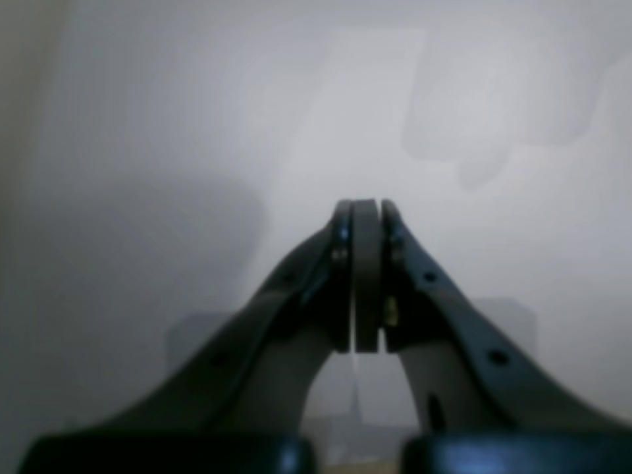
Query: quick check: the surface at (536, 176) or the surface at (73, 402) closer to cam? Format: JSON
Result: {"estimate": "surface at (536, 176)"}
Query: Give me the range from the camera to the surface at (512, 68). Give it in centimeters. Format: JSON
Result: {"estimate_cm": 14.4}
Query: Camera-to-surface at (263, 19) range? Give it in centimeters. Format: JSON
Result: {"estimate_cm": 15.6}
Query: Estimate the distance between the camera and the surface at (40, 40). Give it in centimeters. Format: JSON
Result: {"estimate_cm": 16.8}
